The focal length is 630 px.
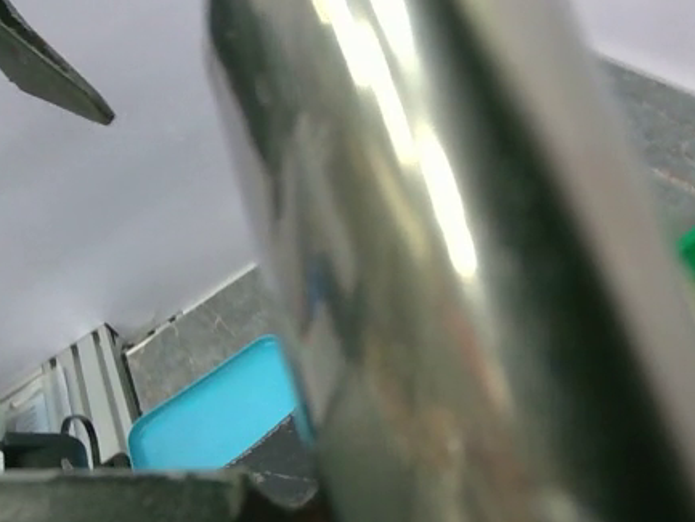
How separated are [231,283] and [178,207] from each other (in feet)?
0.365

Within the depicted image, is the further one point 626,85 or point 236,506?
point 626,85

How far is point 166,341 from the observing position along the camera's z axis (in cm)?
74.7

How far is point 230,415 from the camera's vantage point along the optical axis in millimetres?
627

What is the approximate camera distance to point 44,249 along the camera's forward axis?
2.395ft

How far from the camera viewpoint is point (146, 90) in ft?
2.250

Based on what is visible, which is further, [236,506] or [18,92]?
[18,92]

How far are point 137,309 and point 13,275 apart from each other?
5.84 inches

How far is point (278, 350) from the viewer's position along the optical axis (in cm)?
66.0

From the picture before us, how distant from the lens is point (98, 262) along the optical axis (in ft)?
2.516

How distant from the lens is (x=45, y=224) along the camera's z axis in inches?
28.15

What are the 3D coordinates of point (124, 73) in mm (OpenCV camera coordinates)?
(-230, -194, 668)

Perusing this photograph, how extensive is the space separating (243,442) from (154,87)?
38.3cm

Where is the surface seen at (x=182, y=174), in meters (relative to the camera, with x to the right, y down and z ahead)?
(-0.193, -0.102, 0.753)

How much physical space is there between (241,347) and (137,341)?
0.185m

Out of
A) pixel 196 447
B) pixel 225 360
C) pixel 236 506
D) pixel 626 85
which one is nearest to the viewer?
pixel 236 506

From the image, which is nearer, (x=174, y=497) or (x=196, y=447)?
(x=174, y=497)

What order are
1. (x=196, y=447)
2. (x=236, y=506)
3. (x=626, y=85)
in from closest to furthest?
(x=236, y=506) → (x=196, y=447) → (x=626, y=85)

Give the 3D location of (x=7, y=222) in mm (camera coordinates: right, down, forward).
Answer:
(-364, -41, 696)

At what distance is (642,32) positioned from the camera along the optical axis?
0.736 metres

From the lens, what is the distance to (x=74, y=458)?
20.02 inches

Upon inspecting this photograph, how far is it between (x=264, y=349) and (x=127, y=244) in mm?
230

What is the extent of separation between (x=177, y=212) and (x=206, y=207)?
0.035m
